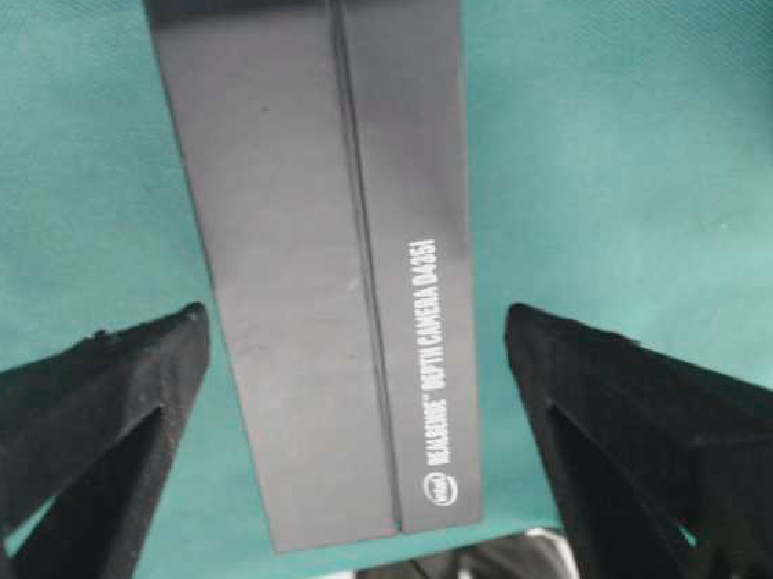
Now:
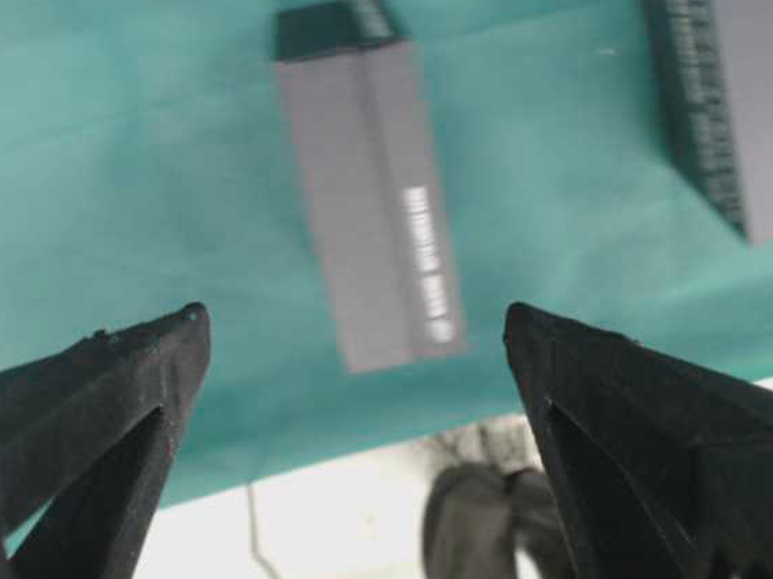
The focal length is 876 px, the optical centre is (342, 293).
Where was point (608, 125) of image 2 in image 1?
[727, 115]
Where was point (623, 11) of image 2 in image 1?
out of view
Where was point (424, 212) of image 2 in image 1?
[430, 286]
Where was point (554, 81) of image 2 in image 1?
[652, 35]
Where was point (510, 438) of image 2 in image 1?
hidden
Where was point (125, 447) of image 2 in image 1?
on the gripper
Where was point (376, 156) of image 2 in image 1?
[342, 171]
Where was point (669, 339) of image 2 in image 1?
hidden
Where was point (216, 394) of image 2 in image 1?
hidden
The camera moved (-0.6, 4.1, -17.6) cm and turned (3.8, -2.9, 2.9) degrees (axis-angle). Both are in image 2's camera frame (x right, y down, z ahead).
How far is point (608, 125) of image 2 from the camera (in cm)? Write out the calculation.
Match in image 1: (727, 115)
Lens distortion: small
Without the rotation = (727, 115) rotated by (-3.8, 2.9, -2.9) degrees = (768, 151)
Parallax in x = 768 - 608 = 160 px
Pixels from centre = 768 - 342 = 426 px
Depth = (focal length · move right - pixels from centre · move ahead) / parallax = (876 · (-0.6) - 426 · (-17.6)) / 160 = (-525.6 - (-7497.6)) / 160 = 6972 / 160 = 43.6 cm
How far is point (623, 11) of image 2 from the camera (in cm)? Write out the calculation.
Match in image 1: out of view, so can't triangulate
Estimated depth ≈ 41.1 cm
